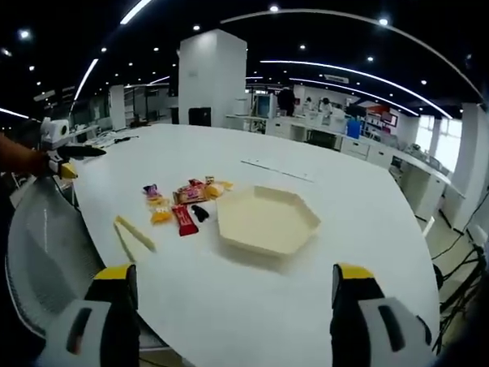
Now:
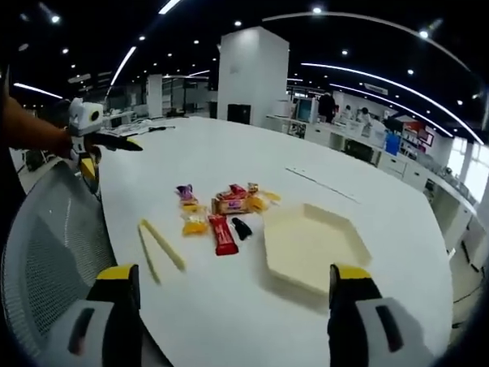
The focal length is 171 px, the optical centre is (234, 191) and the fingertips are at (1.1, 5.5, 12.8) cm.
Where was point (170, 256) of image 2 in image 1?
[143, 242]
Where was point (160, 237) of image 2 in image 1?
[133, 228]
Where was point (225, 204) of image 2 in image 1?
[185, 195]
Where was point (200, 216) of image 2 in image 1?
[164, 207]
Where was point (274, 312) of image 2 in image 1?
[233, 275]
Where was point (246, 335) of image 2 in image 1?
[212, 297]
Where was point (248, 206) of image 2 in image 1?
[205, 195]
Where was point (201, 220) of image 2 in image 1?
[165, 210]
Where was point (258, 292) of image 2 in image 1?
[218, 261]
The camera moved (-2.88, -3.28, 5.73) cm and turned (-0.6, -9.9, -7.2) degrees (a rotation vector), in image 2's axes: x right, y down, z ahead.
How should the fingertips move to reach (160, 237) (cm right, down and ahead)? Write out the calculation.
Match in image 1: (133, 228)
Lens distortion: significant, but it mostly cancels in the depth
Without the rotation = (133, 228) rotated by (0.6, 9.9, 7.2) degrees = (166, 213)
Shift in y = 213 - 237 = -24 px
Pixels from centre = 213 - 191 = 22 px
Depth = (focal length * move down - pixels from centre * move ahead) / shift = (171 * (-3.28) - 22 * 5.73) / (-24) = (-560.88 - 126.06) / (-24) = -686.94 / (-24) = 28.6 cm
Right of the camera ~ -13.6 cm
Down from the camera ~ 8.4 cm
From the fingertips = (right, down, depth) - fingertips = (-13.6, 8.4, 28.6) - (1.1, 5.5, 12.8) = (-14.7, 2.9, 15.8) cm
Between the fingers? no
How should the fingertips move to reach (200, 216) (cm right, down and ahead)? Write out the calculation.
Match in image 1: (164, 207)
Lens distortion: small
Without the rotation = (164, 207) rotated by (0.6, 9.9, 7.2) degrees = (195, 198)
Shift in y = 198 - 216 = -18 px
Pixels from centre = 198 - 191 = 7 px
Depth = (focal length * move down - pixels from centre * move ahead) / shift = (171 * (-3.28) - 7 * 5.73) / (-18) = (-560.88 - 40.11) / (-18) = -600.99 / (-18) = 33.4 cm
Right of the camera ~ -6.8 cm
Down from the camera ~ 4.9 cm
From the fingertips = (right, down, depth) - fingertips = (-6.8, 4.9, 33.4) - (1.1, 5.5, 12.8) = (-7.9, -0.6, 20.6) cm
Between the fingers? no
